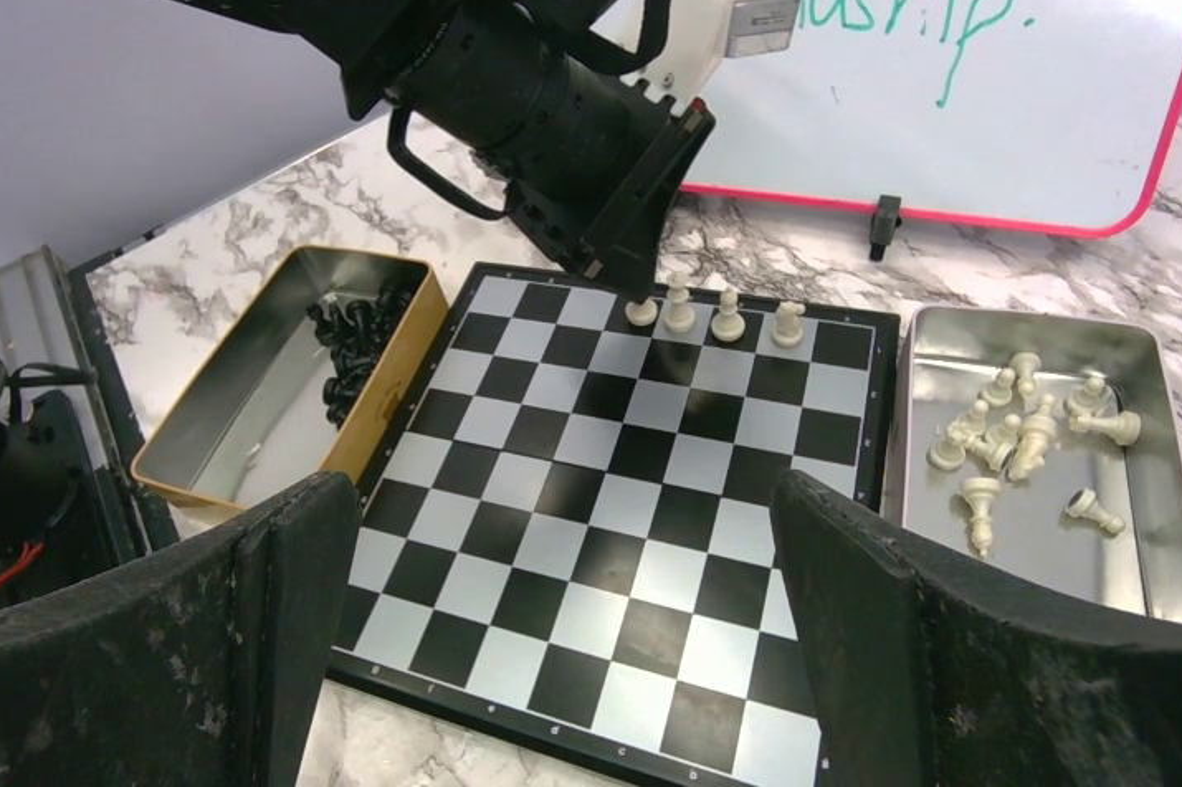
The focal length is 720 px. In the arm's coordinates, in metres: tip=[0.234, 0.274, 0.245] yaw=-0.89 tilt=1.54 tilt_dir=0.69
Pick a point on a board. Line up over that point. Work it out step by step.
Board: at (569, 614)
Where the gripper would land: (642, 731)
Error right in the picture ≈ -0.033 m
Error up in the picture ≈ 0.055 m
Picture right, in the arm's axes = (cos(yaw), sin(yaw)) = (cos(-0.89), sin(-0.89)) = (0.629, -0.777)
Picture up, in the arm's axes = (-sin(yaw), cos(yaw)) = (0.777, 0.629)
Move = error right × picture right + error up × picture up = -0.033 × (0.629, -0.777) + 0.055 × (0.777, 0.629) = (0.022, 0.060) m
New position = tip + move = (0.234, 0.274) + (0.022, 0.060) = (0.256, 0.334) m
Length of the move = √(0.022² + 0.060²) = 0.064 m
Lined up before the move (within 0.02 m)? 0.064 ≥ 0.02, so no
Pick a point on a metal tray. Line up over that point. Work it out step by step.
Metal tray: at (1134, 572)
Where the gripper would land: (642, 731)
Error right in the picture ≈ 0.235 m
Error up in the picture ≈ 0.062 m
Picture right, in the arm's axes = (cos(yaw), sin(yaw)) = (cos(-0.89), sin(-0.89)) = (0.629, -0.777)
Picture up, in the arm's axes = (-sin(yaw), cos(yaw)) = (0.777, 0.629)
Move = error right × picture right + error up × picture up = 0.235 × (0.629, -0.777) + 0.062 × (0.777, 0.629) = (0.196, -0.144) m
New position = tip + move = (0.234, 0.274) + (0.196, -0.144) = (0.430, 0.130) m
Length of the move = √(0.196² + (-0.144)²) = 0.243 m
Lined up before the move (within 0.02 m)? 0.243 ≥ 0.02, so no
